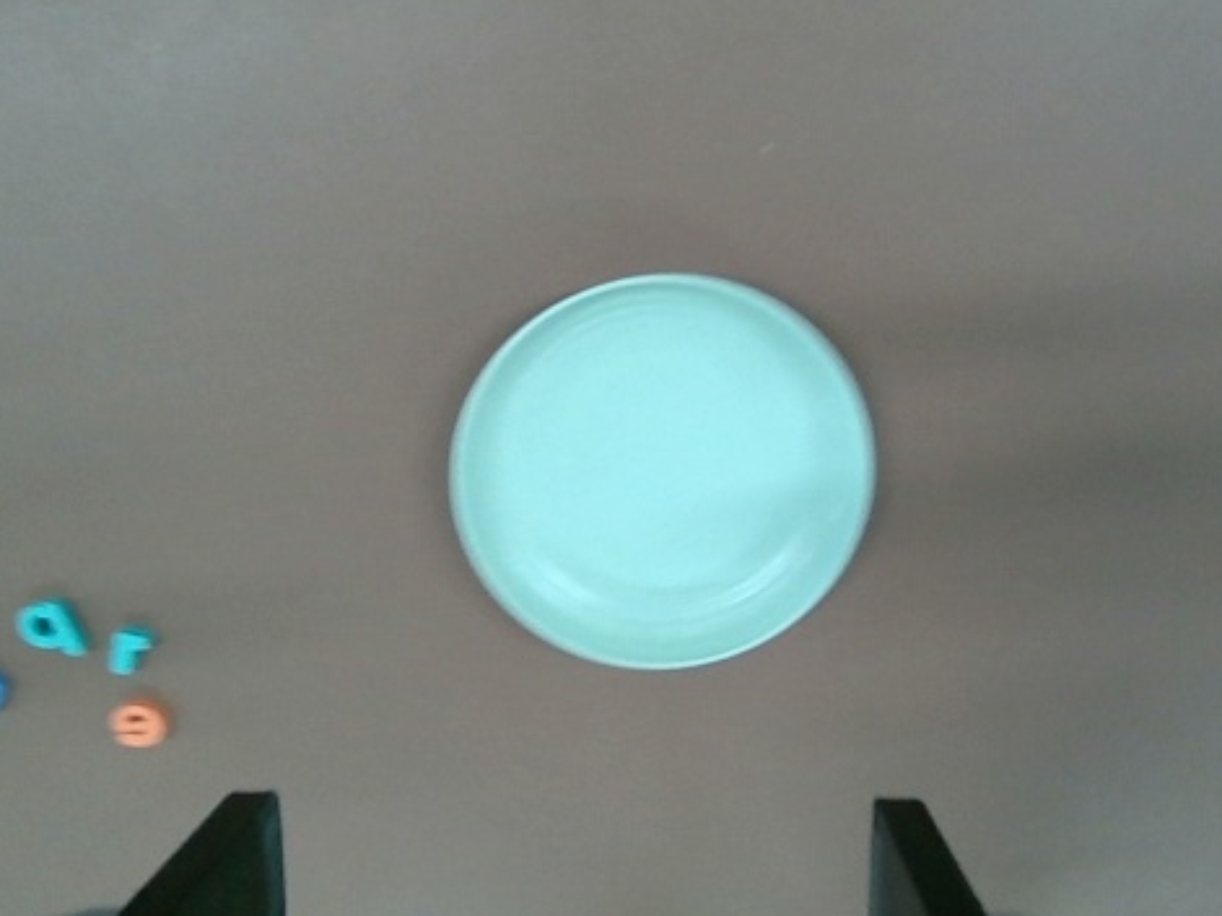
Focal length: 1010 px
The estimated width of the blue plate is 7.9 in.
